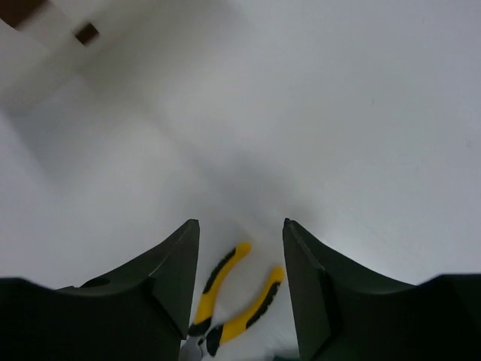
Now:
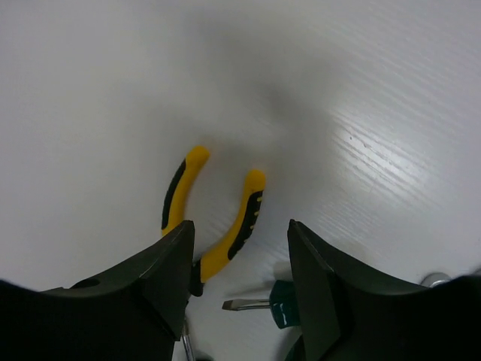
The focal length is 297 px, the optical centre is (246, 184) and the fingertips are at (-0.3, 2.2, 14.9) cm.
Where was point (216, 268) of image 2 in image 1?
[234, 334]
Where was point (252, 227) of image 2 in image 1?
[268, 306]
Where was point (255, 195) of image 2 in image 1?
[276, 283]
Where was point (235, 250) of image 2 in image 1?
[252, 322]
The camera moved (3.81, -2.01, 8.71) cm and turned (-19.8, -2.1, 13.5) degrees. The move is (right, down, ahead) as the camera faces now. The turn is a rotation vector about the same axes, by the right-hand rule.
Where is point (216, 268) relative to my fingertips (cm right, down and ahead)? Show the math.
Match in image 1: (234, 334)
Lens distortion: small
Corrected for the turn = (234, 334) rotated by (19.8, 2.1, -13.5) degrees = (266, 219)
Disparity in x = 266 - 216 = 50 px
Pixels from centre = 266 - 246 = 20 px
Depth = (focal length · move right - pixels from centre · move ahead) / disparity = (297 · 3.81 - 20 · 8.71) / 50 = (1131.57 - 174.2) / 50 = 957.37 / 50 = 19.1 cm
Right of the camera = (x - centre x) · depth / focal length = (216 - 246) · 19.1 / 297 = -1.9 cm
Down from the camera = (y - centre y) · depth / focal length = (268 - 184) · 19.1 / 297 = 5.4 cm
Offset = (right, down, depth) - fingertips = (-1.9, 5.4, 19.1) - (-0.3, 2.2, 14.9) = (-1.6, 3.2, 4.2) cm
If I closed now, would that point be between the fingertips? no
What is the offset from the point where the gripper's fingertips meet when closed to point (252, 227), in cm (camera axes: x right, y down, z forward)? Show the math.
Match in image 1: (268, 306)
Lens distortion: small
Corrected for the turn = (268, 306) rotated by (19.8, 2.1, -13.5) degrees = (291, 189)
Disparity in x = 291 - 252 = 39 px
Pixels from centre = 291 - 246 = 45 px
Depth = (focal length · move right - pixels from centre · move ahead) / disparity = (297 · 3.81 - 45 · 8.71) / 39 = (1131.57 - 391.95) / 39 = 739.62 / 39 = 19.0 cm
Right of the camera = (x - centre x) · depth / focal length = (252 - 246) · 19.0 / 297 = 0.4 cm
Down from the camera = (y - centre y) · depth / focal length = (227 - 184) · 19.0 / 297 = 2.8 cm
Offset = (right, down, depth) - fingertips = (0.4, 2.8, 19.0) - (-0.3, 2.2, 14.9) = (0.7, 0.6, 4.1) cm
If I closed now, would that point be between the fingertips? no
